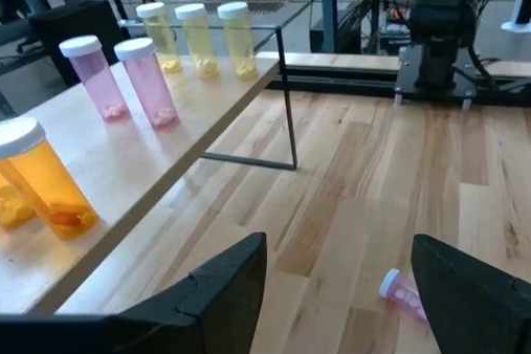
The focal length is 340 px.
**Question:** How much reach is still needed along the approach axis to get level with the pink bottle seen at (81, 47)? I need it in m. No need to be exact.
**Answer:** Approx. 0.17m.

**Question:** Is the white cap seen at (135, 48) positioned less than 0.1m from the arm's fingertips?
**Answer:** No

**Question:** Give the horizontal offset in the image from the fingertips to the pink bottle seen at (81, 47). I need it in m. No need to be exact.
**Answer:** That's 0.18m to the left.

